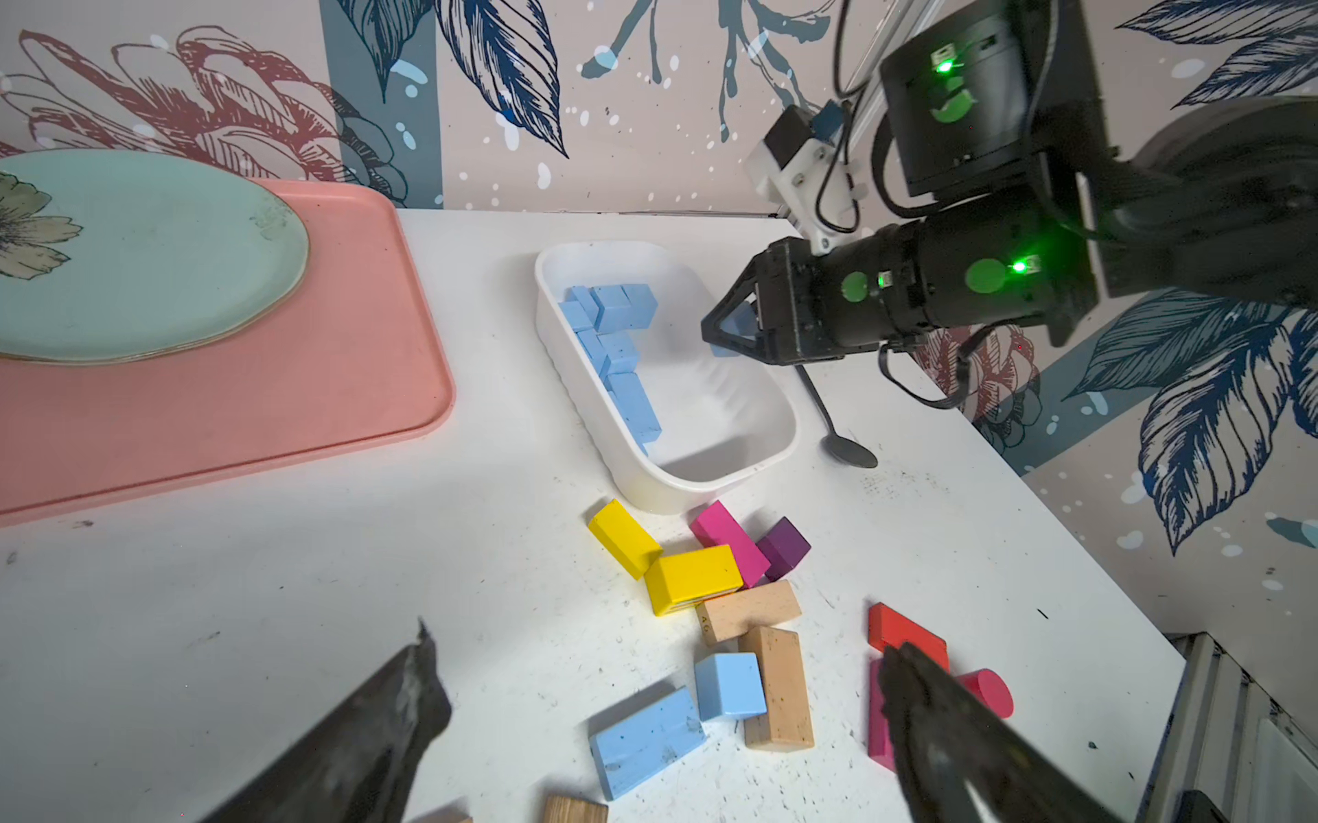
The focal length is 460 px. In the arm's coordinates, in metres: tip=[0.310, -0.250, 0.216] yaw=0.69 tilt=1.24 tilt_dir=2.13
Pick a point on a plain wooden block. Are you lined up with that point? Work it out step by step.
Plain wooden block: at (780, 730)
Where the gripper would land if it went straight down: (513, 780)
Offset right in the picture: about 0.140 m
Offset up in the picture: about 0.024 m
Picture right, in the arm's axes = (cos(yaw), sin(yaw)) = (cos(0.69), sin(0.69)) = (0.771, 0.637)
Picture up, in the arm's axes = (-sin(yaw), cos(yaw)) = (-0.637, 0.771)
Move = offset right * picture right + offset up * picture up = 0.140 * (0.771, 0.637) + 0.024 * (-0.637, 0.771) = (0.093, 0.108) m
New position = tip + move = (0.310, -0.250) + (0.093, 0.108) = (0.403, -0.142) m
Length of the move = sqrt(0.093^2 + 0.108^2) = 0.143 m
Lined up (within 0.02 m)? 0.143 >= 0.02, so no
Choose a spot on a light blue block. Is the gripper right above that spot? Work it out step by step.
Light blue block: at (642, 744)
Where the gripper would land if it went straight down: (513, 780)
Offset right in the picture: about 0.063 m
Offset up in the picture: about 0.015 m
Picture right, in the arm's axes = (cos(yaw), sin(yaw)) = (cos(0.69), sin(0.69)) = (0.771, 0.637)
Picture up, in the arm's axes = (-sin(yaw), cos(yaw)) = (-0.637, 0.771)
Move = offset right * picture right + offset up * picture up = 0.063 * (0.771, 0.637) + 0.015 * (-0.637, 0.771) = (0.039, 0.052) m
New position = tip + move = (0.310, -0.250) + (0.039, 0.052) = (0.349, -0.198) m
Length of the move = sqrt(0.039^2 + 0.052^2) = 0.065 m
Lined up (within 0.02 m)? 0.065 >= 0.02, so no
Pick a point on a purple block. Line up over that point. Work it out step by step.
Purple block: at (784, 546)
Where the gripper would land if it went straight down: (513, 780)
Offset right in the picture: about 0.168 m
Offset up in the picture: about 0.134 m
Picture right, in the arm's axes = (cos(yaw), sin(yaw)) = (cos(0.69), sin(0.69)) = (0.771, 0.637)
Picture up, in the arm's axes = (-sin(yaw), cos(yaw)) = (-0.637, 0.771)
Move = offset right * picture right + offset up * picture up = 0.168 * (0.771, 0.637) + 0.134 * (-0.637, 0.771) = (0.044, 0.210) m
New position = tip + move = (0.310, -0.250) + (0.044, 0.210) = (0.354, -0.040) m
Length of the move = sqrt(0.044^2 + 0.210^2) = 0.215 m
Lined up to begin with (within 0.02 m)? 0.215 >= 0.02, so no
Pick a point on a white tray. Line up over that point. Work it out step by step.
White tray: at (725, 413)
Where the gripper would land if it went straight down: (513, 780)
Offset right in the picture: about 0.141 m
Offset up in the picture: about 0.266 m
Picture right, in the arm's axes = (cos(yaw), sin(yaw)) = (cos(0.69), sin(0.69)) = (0.771, 0.637)
Picture up, in the arm's axes = (-sin(yaw), cos(yaw)) = (-0.637, 0.771)
Move = offset right * picture right + offset up * picture up = 0.141 * (0.771, 0.637) + 0.266 * (-0.637, 0.771) = (-0.061, 0.295) m
New position = tip + move = (0.310, -0.250) + (-0.061, 0.295) = (0.249, 0.045) m
Length of the move = sqrt((-0.061)^2 + 0.295^2) = 0.301 m
Lined up to begin with (within 0.02 m)? 0.301 >= 0.02, so no
